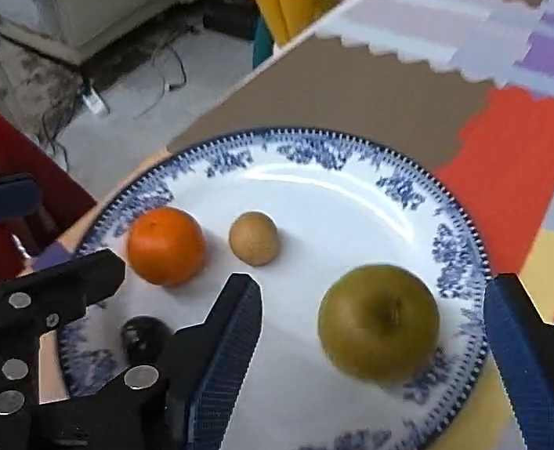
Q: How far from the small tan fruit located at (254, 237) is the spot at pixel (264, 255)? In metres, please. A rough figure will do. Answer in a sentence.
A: The real-world distance between the spot at pixel (264, 255) and the small tan fruit located at (254, 237) is approximately 0.01 metres.
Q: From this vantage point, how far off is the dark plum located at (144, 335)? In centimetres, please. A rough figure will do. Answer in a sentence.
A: The dark plum located at (144, 335) appears at a camera distance of 21 centimetres.
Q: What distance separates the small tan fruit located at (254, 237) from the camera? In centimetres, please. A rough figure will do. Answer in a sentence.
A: The small tan fruit located at (254, 237) lies at roughly 24 centimetres from the camera.
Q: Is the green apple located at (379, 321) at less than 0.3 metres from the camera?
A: yes
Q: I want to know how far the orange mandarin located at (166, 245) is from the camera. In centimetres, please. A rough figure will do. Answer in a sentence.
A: The estimated depth of the orange mandarin located at (166, 245) from the camera is 23 centimetres.
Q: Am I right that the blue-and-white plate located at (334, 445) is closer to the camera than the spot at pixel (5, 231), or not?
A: yes
